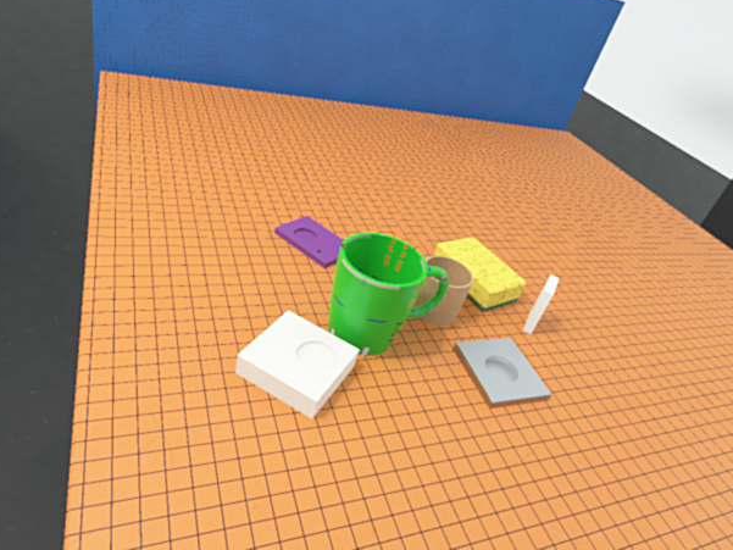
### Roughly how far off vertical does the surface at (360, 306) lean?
About 3°

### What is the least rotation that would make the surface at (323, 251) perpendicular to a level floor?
About 89°

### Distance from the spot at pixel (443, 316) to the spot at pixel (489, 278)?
About 0.086 m

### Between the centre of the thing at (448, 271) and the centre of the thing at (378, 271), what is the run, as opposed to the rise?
About 0.100 m

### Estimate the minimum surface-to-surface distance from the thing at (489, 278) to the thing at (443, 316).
About 0.027 m

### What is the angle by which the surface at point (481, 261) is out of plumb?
About 90°

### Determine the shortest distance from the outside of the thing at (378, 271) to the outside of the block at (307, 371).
About 0.010 m

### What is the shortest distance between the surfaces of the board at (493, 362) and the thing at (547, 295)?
About 0.036 m

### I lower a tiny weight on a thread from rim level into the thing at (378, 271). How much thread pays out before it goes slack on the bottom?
About 0.089 m

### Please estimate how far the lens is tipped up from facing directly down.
About 55°

